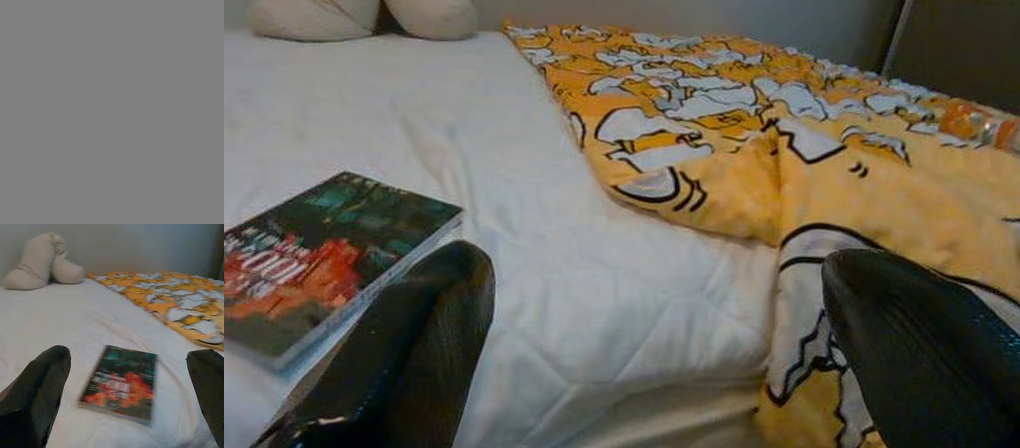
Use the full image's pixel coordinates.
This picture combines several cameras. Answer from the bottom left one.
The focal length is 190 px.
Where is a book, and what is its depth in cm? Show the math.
Pixel: (122, 382)
Edge pixels: (93, 370), (154, 391)
Size in the image = sqrt((154 - 93)**2 + (391 - 370)**2) = 65 px
Actual size ~ 14.3 cm
Distance = focal length * actual size / size in the image = 190 * 14.3 / 65 = 41.8 cm
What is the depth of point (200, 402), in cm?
9.0
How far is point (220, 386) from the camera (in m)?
0.073
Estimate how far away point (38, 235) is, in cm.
107.6
